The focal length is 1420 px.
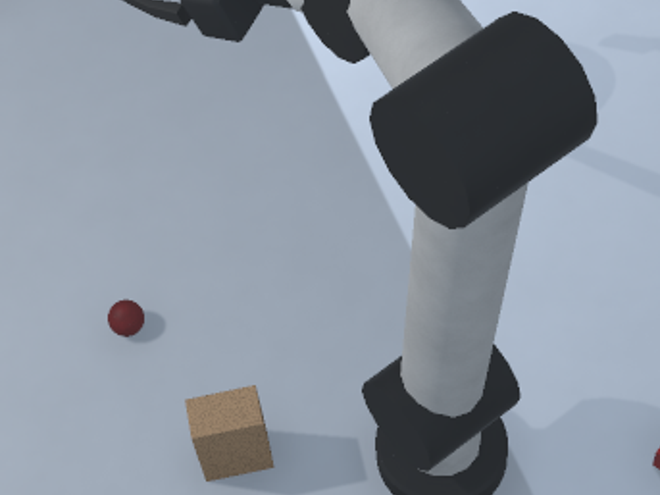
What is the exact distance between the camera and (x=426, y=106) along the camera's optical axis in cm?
87.8

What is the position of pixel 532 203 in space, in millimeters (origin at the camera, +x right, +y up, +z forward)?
(222, 48, 1589)

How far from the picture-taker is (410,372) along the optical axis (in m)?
1.227

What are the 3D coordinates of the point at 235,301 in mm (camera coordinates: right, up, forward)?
(-103, -59, 1546)

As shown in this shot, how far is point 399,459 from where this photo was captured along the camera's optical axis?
139.0 centimetres

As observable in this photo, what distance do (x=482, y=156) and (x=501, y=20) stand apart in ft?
0.338

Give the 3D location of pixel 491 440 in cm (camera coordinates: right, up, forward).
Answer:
(15.7, -18.7, 139.5)

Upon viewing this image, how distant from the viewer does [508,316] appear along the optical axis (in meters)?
1.511

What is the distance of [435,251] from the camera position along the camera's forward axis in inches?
40.17

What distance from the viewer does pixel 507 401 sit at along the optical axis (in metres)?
1.299

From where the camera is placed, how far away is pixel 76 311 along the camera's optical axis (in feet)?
5.099

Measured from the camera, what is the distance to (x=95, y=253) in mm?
1596

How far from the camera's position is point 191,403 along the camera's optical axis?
4.486 feet
